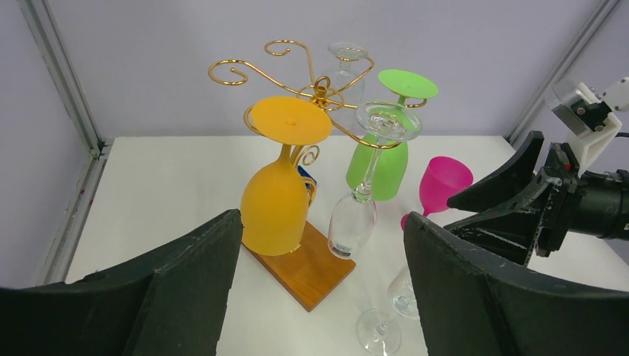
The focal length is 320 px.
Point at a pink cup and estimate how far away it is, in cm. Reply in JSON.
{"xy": [449, 177], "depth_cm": 60.8}
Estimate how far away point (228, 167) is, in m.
0.724
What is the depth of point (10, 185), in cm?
47.9
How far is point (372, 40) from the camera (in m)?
0.725
